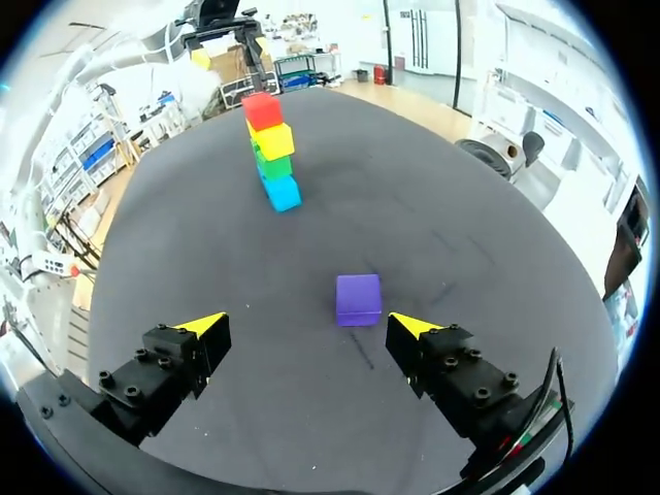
depth at the purple cube at (x=358, y=299): 13.8 cm
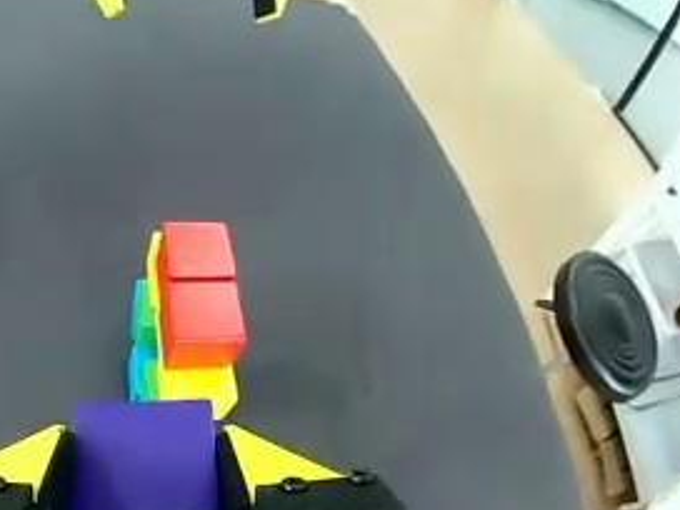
depth at the purple cube at (x=143, y=466): 8.9 cm
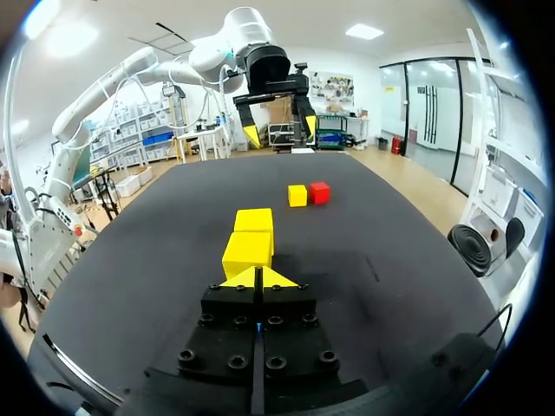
depth at the top yellow cubes at (x=246, y=252): 11.6 cm
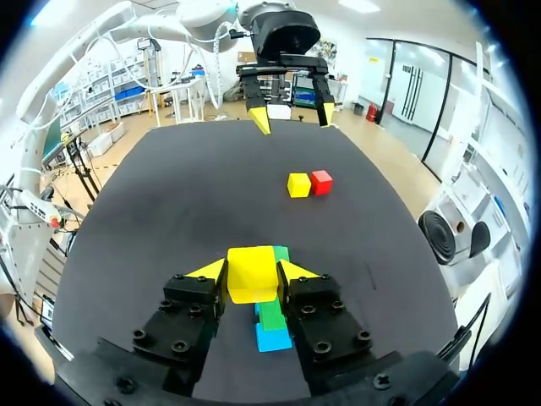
depth at the yellow cube at (x=252, y=272): 9.4 cm
